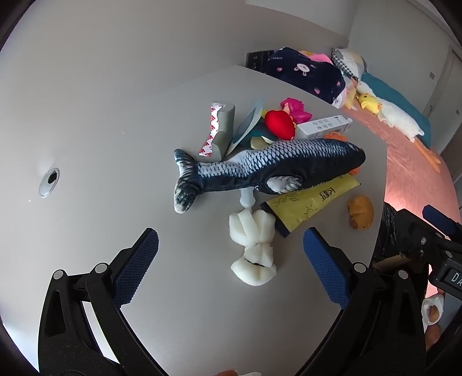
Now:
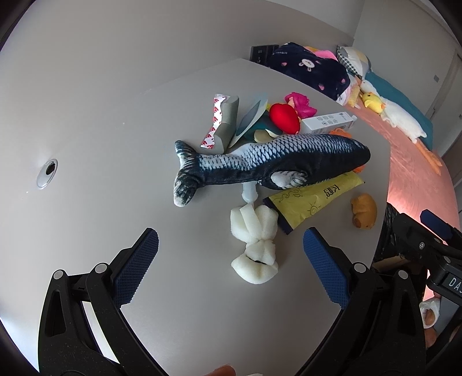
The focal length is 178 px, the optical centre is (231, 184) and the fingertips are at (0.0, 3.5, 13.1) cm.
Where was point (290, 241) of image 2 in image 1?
[288, 244]
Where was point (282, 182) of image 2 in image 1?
[277, 187]
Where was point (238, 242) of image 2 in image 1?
[237, 245]
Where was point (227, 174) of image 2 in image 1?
[225, 181]
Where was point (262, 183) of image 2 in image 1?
[258, 189]
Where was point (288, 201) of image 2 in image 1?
[285, 205]
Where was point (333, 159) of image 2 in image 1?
[328, 163]
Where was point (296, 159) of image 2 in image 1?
[291, 164]
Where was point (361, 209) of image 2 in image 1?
[358, 210]
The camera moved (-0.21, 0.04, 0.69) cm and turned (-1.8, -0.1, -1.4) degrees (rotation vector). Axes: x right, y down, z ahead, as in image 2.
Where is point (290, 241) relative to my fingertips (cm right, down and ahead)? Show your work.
In image 1: (288, 244)
Lens distortion: small
Without the rotation = (288, 244) rotated by (1.8, 0.1, 1.4) degrees = (286, 239)
Parallax in x = 286 − 290 = -4 px, too small to triangulate
Depth ≈ 17.3 cm
Right of the camera ≈ 6.2 cm
Down from the camera ≈ 6.0 cm
From the fingertips = (right, down, depth) − fingertips = (6.2, 6.0, 17.3) − (0.0, 3.5, 13.1) = (6.2, 2.5, 4.2) cm
Between the fingers? no
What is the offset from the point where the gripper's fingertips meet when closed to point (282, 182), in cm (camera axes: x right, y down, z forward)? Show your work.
In image 1: (277, 187)
Lens distortion: small
Without the rotation = (277, 187) rotated by (1.8, 0.1, 1.4) degrees = (277, 183)
Parallax in x = 277 − 282 = -5 px, too small to triangulate
Depth ≈ 15.5 cm
Right of the camera = (x − centre x) × depth ÷ focal length = (282 − 231) × 15.5 ÷ 178 = 4.4 cm
Down from the camera = (y − centre y) × depth ÷ focal length = (182 − 184) × 15.5 ÷ 178 = -0.2 cm
From the fingertips = (right, down, depth) − fingertips = (4.4, -0.2, 15.5) − (0.0, 3.5, 13.1) = (4.4, -3.7, 2.4) cm
Between the fingers? no
